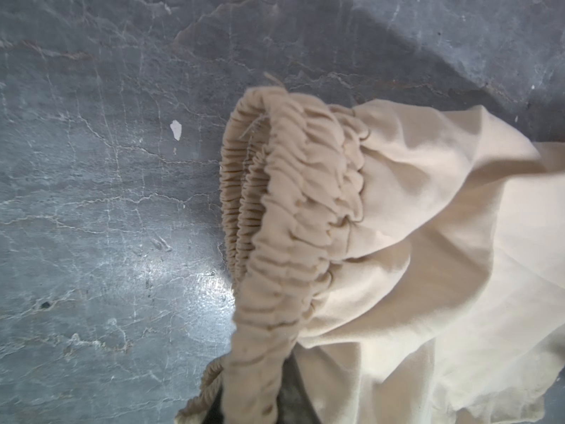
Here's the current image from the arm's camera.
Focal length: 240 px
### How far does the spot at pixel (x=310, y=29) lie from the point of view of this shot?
Somewhere near 14.0 centimetres.

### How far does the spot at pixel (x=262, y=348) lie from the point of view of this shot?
Somewhere near 6.7 centimetres.

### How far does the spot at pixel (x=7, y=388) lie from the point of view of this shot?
Somewhere near 14.7 centimetres.

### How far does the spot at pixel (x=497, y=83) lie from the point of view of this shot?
Somewhere near 19.5 centimetres.

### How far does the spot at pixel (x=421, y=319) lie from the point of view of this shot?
Somewhere near 15.0 centimetres.

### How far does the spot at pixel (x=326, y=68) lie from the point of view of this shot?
Somewhere near 15.0 centimetres.

